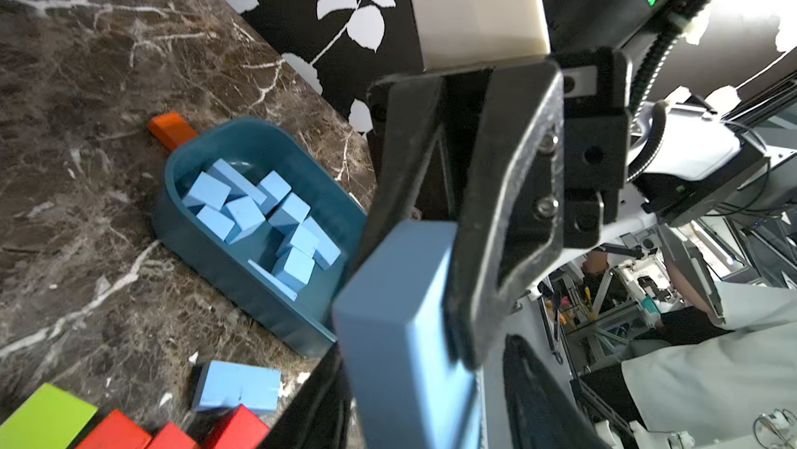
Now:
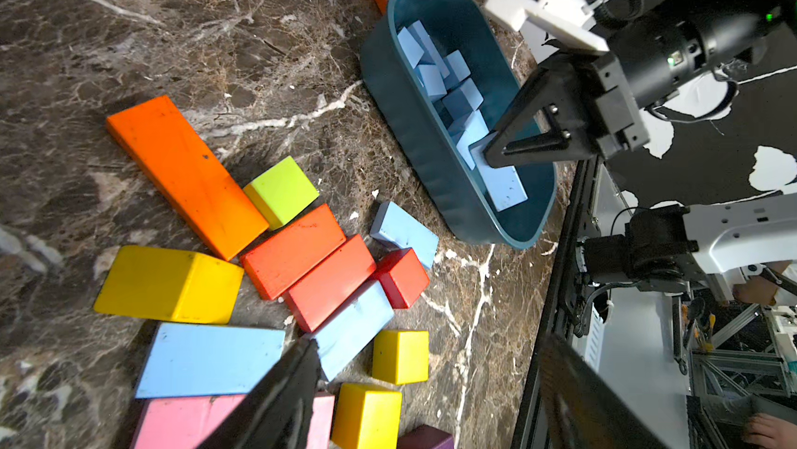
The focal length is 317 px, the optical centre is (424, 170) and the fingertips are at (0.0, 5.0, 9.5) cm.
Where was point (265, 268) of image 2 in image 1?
out of view
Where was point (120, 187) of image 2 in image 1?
out of view
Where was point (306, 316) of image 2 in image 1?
out of view
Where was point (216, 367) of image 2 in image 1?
out of view
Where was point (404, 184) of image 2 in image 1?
[232, 329]
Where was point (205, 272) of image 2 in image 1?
out of view
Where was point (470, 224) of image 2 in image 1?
[311, 341]
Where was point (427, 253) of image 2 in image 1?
[269, 394]
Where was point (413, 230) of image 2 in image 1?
[245, 379]
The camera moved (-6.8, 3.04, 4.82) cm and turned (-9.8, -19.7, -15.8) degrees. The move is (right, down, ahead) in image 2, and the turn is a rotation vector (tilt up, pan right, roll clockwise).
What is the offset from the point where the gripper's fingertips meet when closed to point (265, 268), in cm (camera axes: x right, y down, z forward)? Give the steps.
In image 1: out of view, so can't triangulate
Estimated depth ≈ 18.4 cm
Right of the camera ≈ -9.2 cm
Down from the camera ≈ 5.3 cm
Offset = (right, down, depth) - fingertips = (-9.2, 5.3, 18.4) - (0.0, 5.0, 9.5) = (-9.2, 0.3, 8.9) cm
Would the fingertips close on that exact spot? no
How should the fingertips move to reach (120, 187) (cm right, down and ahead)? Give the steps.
In image 1: out of view, so can't triangulate
Estimated depth ≈ 16.2 cm
Right of the camera = (x - centre x) × depth / focal length = (120 - 424) × 16.2 / 317 = -15.5 cm
Down from the camera = (y - centre y) × depth / focal length = (187 - 170) × 16.2 / 317 = 0.9 cm
Offset = (right, down, depth) - fingertips = (-15.5, 0.9, 16.2) - (0.0, 5.0, 9.5) = (-15.5, -4.1, 6.7) cm
Would the fingertips close on that exact spot? no
